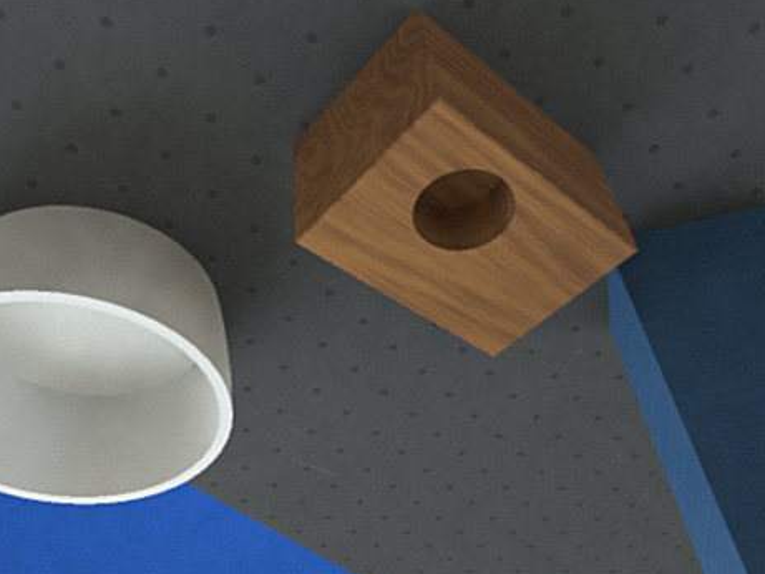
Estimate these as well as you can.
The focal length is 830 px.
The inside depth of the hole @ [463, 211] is 19 mm.
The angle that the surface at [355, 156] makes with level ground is 90°.
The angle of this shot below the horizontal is 46°.
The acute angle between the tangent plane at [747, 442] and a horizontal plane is 90°.
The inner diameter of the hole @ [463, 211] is 27 mm.
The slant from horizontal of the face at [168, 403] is 80°.
